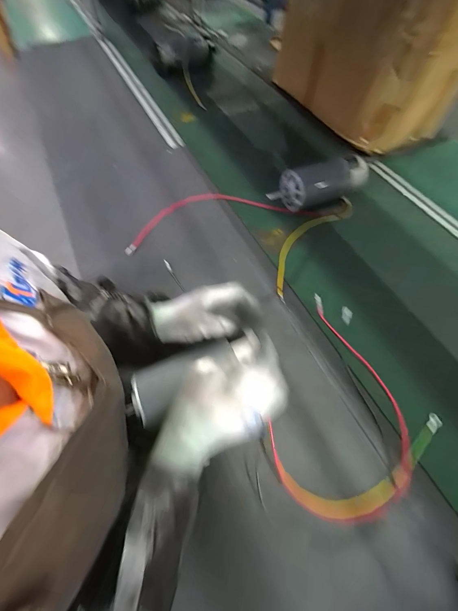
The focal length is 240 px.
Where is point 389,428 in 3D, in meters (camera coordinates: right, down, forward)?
(0.227, 0.174, 0.342)

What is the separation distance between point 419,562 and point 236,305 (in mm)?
365

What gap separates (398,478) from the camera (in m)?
0.313

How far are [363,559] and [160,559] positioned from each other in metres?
0.248

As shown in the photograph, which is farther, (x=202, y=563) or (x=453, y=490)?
(x=453, y=490)

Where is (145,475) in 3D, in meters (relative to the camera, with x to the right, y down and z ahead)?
(-0.073, 0.149, 0.211)

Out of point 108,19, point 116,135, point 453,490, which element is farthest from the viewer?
point 108,19

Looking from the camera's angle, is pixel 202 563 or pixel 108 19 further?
pixel 108 19

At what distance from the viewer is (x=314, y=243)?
501 mm

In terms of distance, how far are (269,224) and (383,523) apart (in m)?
0.533

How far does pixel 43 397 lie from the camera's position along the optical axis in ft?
0.541

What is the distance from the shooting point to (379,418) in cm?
34.9

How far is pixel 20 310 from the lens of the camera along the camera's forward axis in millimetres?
192

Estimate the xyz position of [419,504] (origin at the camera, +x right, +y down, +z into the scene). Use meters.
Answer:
(0.239, 0.250, 0.304)

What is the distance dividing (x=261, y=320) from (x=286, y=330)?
0.108m

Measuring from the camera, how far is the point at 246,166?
0.649m

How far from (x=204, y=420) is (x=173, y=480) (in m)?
0.055

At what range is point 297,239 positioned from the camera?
497 millimetres

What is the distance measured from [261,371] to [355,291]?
300mm

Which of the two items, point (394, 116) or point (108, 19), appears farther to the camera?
point (108, 19)

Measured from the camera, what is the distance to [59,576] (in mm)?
139

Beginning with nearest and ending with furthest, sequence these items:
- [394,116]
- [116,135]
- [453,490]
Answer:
[453,490]
[394,116]
[116,135]

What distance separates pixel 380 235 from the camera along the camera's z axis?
0.510 meters
